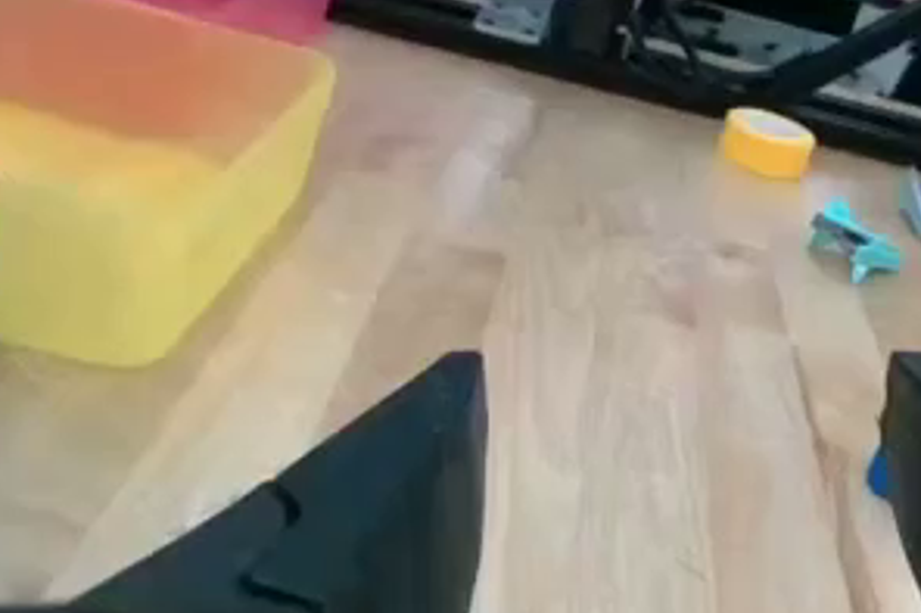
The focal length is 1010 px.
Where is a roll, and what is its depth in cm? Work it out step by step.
Location: (766, 144)
Endpoints: (725, 130), (807, 157)
Size in the image = sqrt((807 - 725)^2 + (157 - 130)^2) = 86 px
Real size: about 5.7 cm
Distance from the camera = focal length * real size / size in the image = 1010 * 5.7 / 86 = 66.9 cm
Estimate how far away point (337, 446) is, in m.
0.082
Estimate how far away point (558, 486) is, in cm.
34.5
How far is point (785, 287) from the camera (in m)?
0.522
